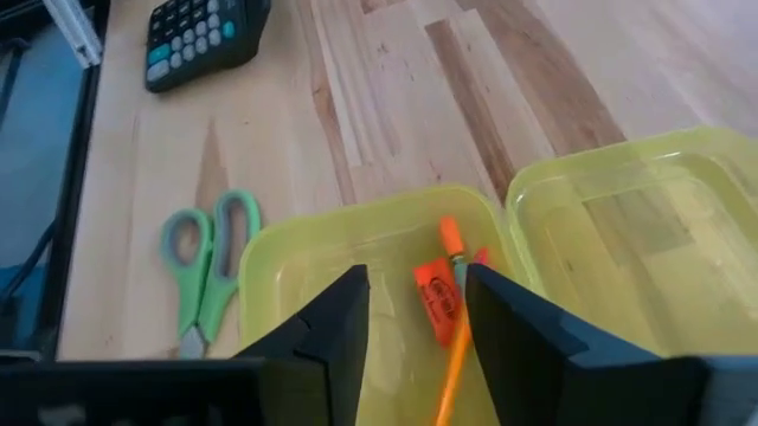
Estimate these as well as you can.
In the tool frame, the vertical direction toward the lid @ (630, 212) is down.
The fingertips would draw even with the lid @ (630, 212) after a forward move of 0.11 m.
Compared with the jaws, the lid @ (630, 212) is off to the right.
